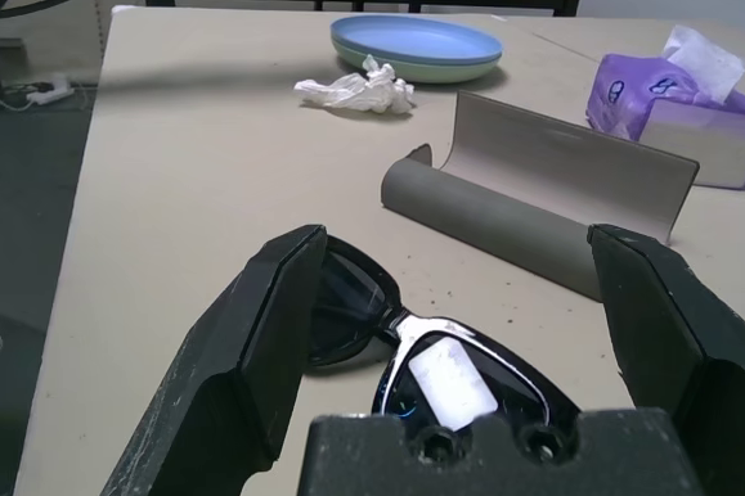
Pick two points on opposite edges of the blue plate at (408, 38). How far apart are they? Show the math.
Physical size ≈ 18.3 cm
Edge pixels: (333, 24), (500, 56)
Apparent size = √((500 - 333)² + (56 - 24)²) = 170 px
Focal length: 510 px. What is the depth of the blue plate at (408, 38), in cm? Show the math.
Depth = focal length · physical size / apparent size = 510 · 18.3 / 170 = 54.9 cm
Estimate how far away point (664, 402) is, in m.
0.087
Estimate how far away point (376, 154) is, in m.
0.353
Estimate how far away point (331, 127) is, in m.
0.384
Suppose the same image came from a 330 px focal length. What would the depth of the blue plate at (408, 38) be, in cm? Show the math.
Depth = focal length · physical size / apparent size = 330 · 18.3 / 170 = 35.5 cm
